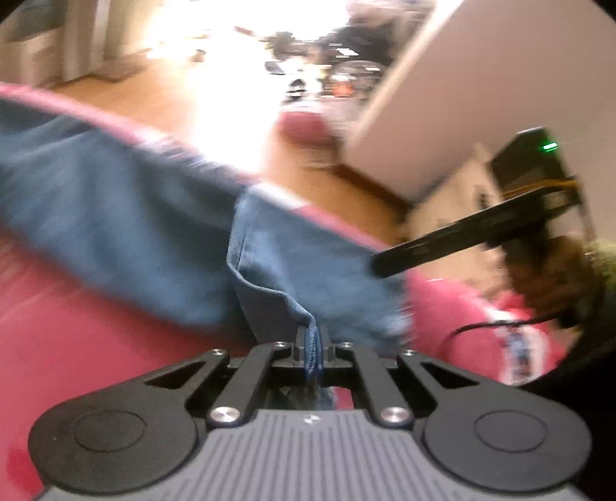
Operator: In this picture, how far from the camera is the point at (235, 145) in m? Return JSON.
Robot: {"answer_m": 1.10}
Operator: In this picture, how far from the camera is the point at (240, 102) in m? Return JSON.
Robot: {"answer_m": 1.30}
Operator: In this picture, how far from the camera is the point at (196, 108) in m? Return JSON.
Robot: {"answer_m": 1.13}
